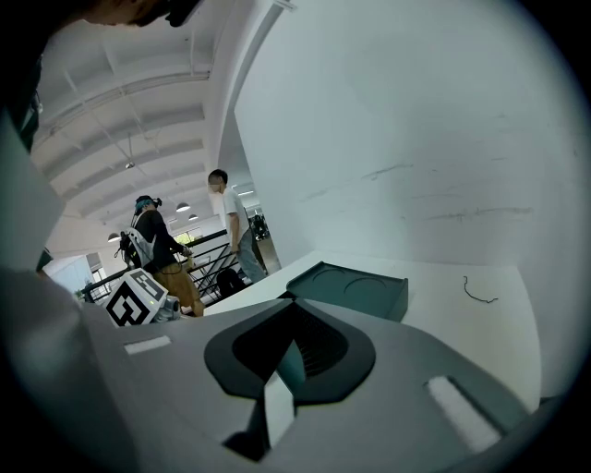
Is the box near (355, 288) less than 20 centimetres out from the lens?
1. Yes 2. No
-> 2. No
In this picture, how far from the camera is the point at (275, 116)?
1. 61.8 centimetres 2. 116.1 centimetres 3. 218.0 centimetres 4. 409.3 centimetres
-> 1. 61.8 centimetres
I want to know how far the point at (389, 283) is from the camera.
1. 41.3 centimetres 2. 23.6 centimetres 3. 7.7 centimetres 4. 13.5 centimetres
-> 2. 23.6 centimetres
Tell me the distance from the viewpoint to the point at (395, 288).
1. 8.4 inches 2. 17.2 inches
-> 1. 8.4 inches
